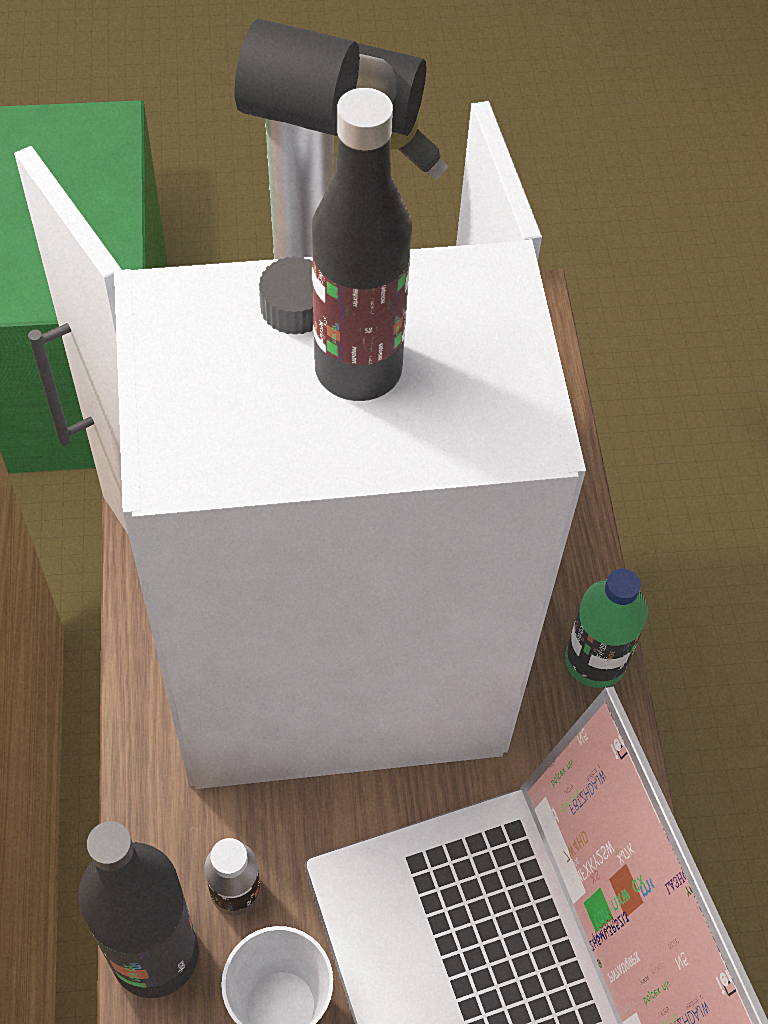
lens-to-spot at pixel (619, 107) distance = 9.9ft
the bottle at (361, 257)–the spot at pixel (619, 107) distance = 7.7ft
nearer the camera, the bottle at (361, 257) or the spot at pixel (434, 269) = the bottle at (361, 257)
closer to camera (the spot at pixel (667, 288) vs the spot at pixel (262, 465)) = the spot at pixel (262, 465)
the spot at pixel (592, 823) distance from lens = 4.0ft
the spot at pixel (226, 891) depth estimate = 4.0ft
